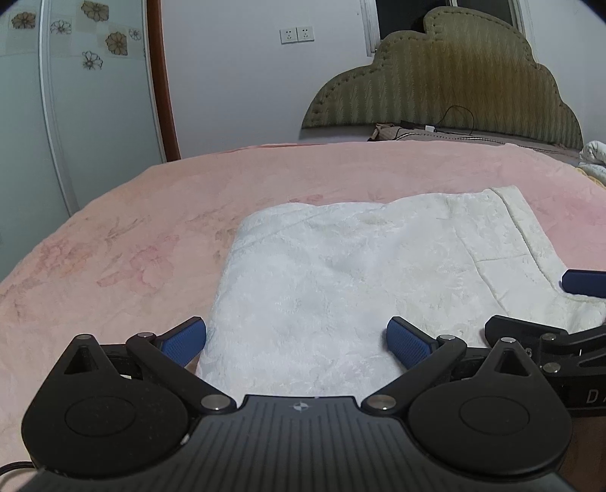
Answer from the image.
How far is pixel x=247, y=120 to pixel x=316, y=52? Answer in mm. No need to be exact. Just the number.
531

Camera distance of pixel x=507, y=67? Answer in mm. No need to be exact. Just the number.
1036

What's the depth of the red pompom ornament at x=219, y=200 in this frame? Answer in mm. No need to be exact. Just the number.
not in this picture

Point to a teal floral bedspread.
not in view

is the pink bedspread at x=131, y=235 further away than 200mm from cam
yes

